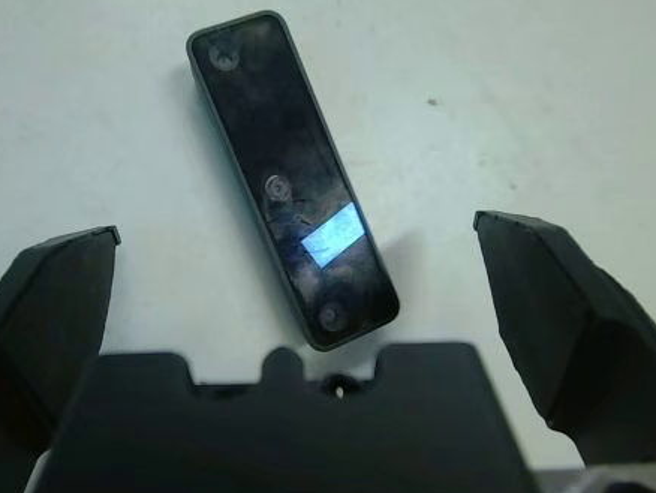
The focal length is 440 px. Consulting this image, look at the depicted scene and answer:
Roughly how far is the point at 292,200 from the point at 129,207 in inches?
1.80

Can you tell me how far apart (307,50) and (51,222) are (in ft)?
0.292

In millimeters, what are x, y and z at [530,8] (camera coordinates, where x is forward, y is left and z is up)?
(154, -68, 80)

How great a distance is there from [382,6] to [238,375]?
0.397 feet

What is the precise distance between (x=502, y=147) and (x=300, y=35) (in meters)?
0.073

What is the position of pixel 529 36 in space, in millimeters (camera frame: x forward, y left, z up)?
(154, -67, 70)

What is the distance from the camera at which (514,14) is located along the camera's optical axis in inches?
6.02

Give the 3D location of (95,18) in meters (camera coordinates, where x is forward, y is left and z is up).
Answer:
(0.121, 0.066, 0.064)

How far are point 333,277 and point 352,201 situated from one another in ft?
0.072

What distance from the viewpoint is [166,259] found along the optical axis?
0.121 meters

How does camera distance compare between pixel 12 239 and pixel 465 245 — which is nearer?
pixel 12 239

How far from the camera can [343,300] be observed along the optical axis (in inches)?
4.80

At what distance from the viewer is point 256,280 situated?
4.99 inches

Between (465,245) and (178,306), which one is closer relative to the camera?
(178,306)

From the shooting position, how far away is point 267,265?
0.128m

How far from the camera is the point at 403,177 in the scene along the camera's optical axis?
14.0cm

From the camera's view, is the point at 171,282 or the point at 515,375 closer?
the point at 171,282

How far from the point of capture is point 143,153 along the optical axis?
0.399 feet

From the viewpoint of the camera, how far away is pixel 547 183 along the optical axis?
0.151 meters

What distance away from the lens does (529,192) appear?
150mm

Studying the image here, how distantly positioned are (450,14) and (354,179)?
0.210ft
